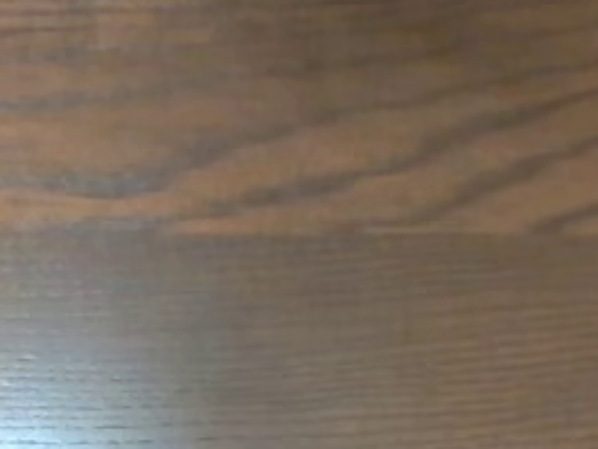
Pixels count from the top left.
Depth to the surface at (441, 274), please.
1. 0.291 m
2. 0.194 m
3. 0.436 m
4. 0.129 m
1. 0.291 m
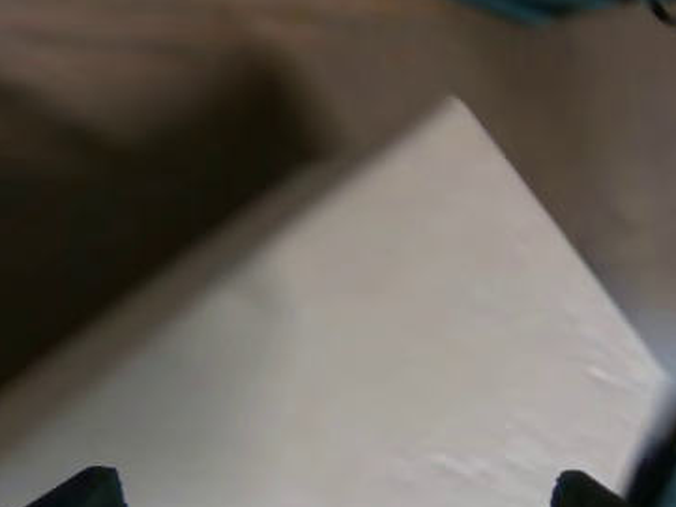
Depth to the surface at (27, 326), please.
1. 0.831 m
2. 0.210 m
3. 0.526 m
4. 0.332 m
2. 0.210 m
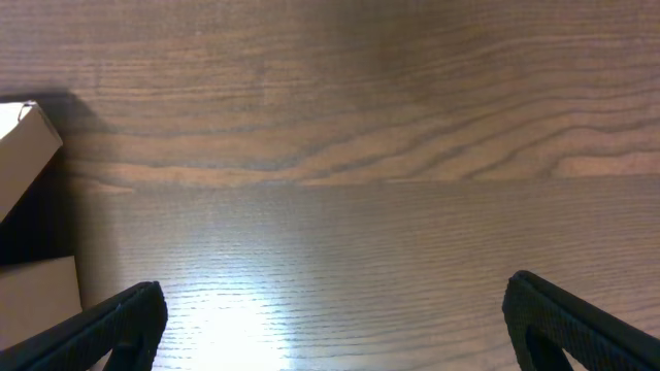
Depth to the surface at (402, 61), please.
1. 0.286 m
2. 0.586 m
1. 0.286 m
